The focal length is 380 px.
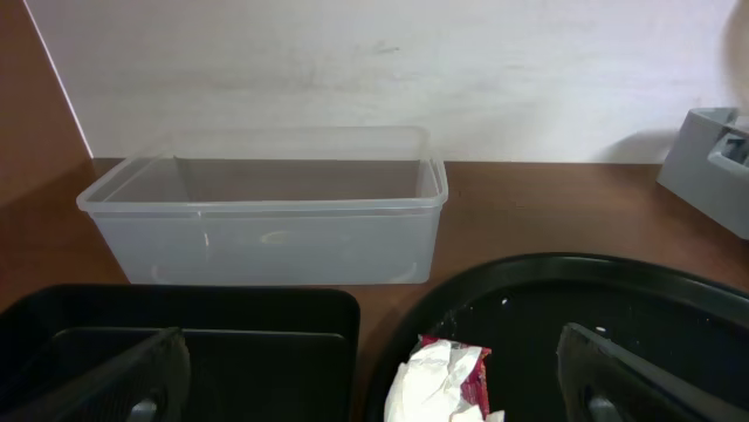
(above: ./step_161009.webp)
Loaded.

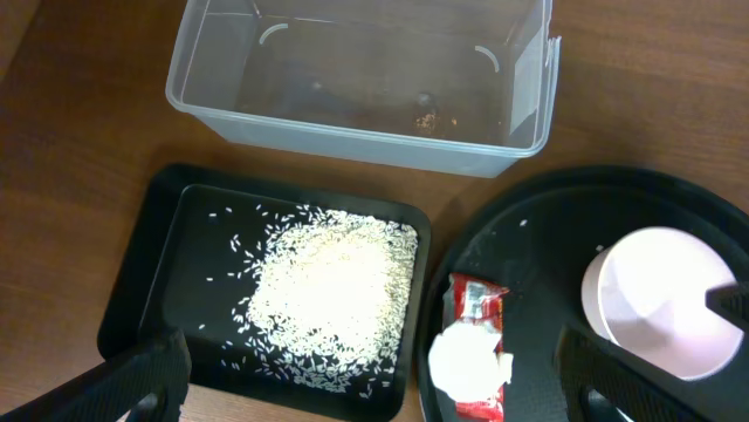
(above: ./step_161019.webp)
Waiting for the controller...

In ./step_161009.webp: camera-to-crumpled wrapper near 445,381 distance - 9.0 in.
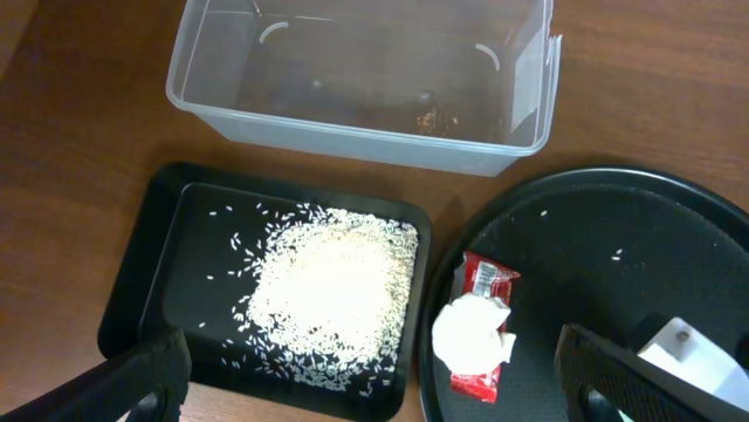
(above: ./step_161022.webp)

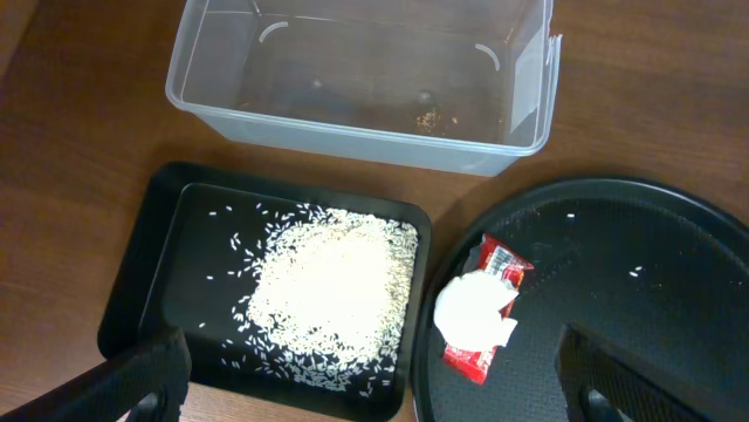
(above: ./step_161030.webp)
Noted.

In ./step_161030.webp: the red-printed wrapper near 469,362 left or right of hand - Right.
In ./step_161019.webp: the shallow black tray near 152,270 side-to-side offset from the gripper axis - Left: 8.7 in.
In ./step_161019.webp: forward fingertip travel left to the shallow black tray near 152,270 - 9.4 in.
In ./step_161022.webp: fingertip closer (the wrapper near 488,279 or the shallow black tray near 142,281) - The wrapper.
